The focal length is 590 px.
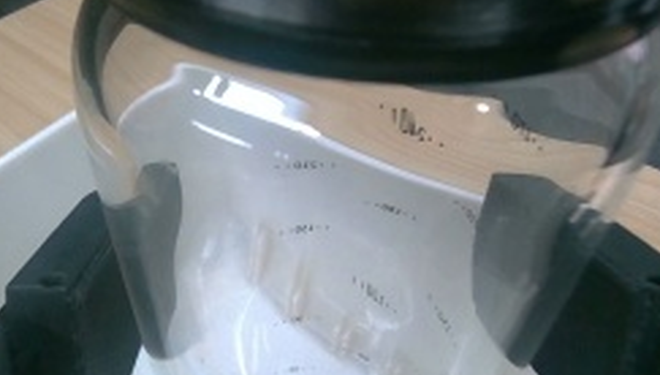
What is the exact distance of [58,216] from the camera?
0.191 metres

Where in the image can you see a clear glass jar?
(354, 302)

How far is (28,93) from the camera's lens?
336mm

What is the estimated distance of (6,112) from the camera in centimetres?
32.2

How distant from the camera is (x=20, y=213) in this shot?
177 millimetres

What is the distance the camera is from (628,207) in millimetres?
293

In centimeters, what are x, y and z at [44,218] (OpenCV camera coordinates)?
(-9.4, 1.0, 18.7)

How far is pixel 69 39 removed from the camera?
37.6 centimetres

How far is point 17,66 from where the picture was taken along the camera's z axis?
35.3 cm

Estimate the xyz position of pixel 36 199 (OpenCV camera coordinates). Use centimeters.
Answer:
(-9.4, 0.4, 18.1)

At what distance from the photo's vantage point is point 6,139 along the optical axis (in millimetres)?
307
